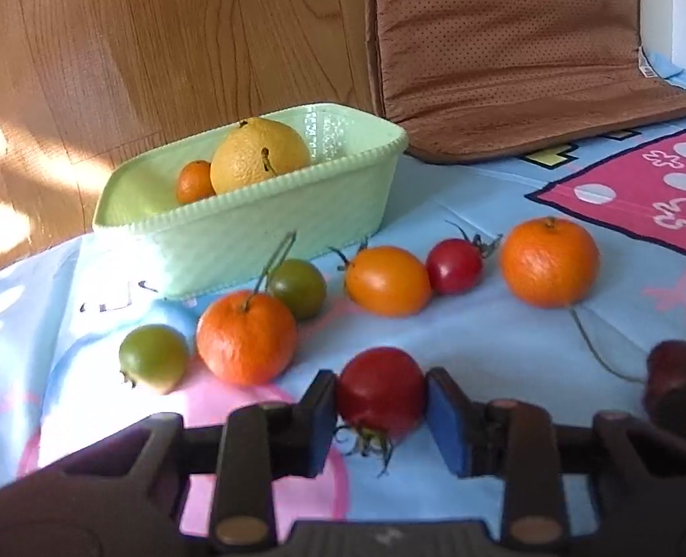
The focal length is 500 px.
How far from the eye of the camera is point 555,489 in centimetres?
6.7

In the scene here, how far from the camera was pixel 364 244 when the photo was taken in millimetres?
266

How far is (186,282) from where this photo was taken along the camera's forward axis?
25.1 centimetres

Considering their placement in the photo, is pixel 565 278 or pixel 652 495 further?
pixel 565 278

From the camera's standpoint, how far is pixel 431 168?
35.8 centimetres

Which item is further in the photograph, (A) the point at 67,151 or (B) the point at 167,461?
(A) the point at 67,151

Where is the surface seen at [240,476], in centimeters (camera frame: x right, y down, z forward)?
(-1.8, 3.3, 7.7)

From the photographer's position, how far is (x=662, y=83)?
48.4 centimetres

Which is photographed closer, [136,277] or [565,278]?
[565,278]

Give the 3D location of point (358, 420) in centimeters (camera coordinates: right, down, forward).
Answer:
(0.4, 4.1, 14.1)

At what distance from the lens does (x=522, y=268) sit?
0.19 metres

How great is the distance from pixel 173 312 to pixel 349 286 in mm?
98

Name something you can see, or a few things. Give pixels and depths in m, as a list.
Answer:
- lemon (260, 155): 0.295 m
- red tomato (380, 392): 0.140 m
- green basket (270, 235): 0.247 m

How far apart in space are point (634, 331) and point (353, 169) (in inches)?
5.84

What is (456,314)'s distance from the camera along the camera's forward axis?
207mm

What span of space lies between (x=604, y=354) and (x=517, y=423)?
100mm

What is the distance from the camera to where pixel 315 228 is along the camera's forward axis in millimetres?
256

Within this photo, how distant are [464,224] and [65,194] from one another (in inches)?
13.60
